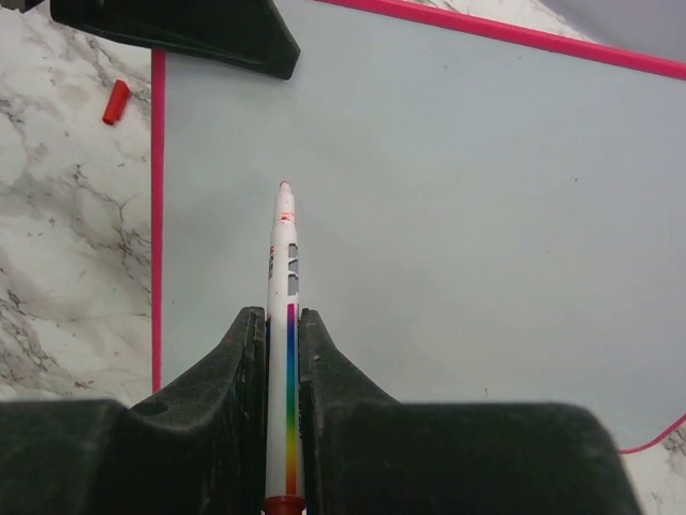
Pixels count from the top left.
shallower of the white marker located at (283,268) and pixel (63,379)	the white marker located at (283,268)
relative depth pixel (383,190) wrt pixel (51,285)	-11.9 centimetres
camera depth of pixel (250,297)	26.7 centimetres
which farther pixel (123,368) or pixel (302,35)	pixel (123,368)
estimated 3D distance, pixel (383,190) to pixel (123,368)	25.8 centimetres
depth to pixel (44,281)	35.3 centimetres
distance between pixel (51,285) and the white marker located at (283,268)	29.5 centimetres
